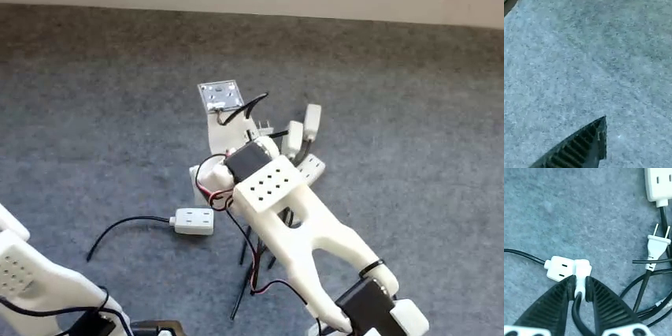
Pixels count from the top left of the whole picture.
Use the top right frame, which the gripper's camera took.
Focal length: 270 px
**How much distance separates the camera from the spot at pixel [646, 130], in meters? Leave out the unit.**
0.214

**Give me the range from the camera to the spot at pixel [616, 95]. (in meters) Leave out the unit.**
0.230

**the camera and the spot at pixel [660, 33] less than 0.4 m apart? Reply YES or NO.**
YES

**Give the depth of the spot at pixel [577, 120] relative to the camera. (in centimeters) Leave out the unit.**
23.5

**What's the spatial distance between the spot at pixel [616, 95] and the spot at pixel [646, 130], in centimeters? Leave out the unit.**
4.0

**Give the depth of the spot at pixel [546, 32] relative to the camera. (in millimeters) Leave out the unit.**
271

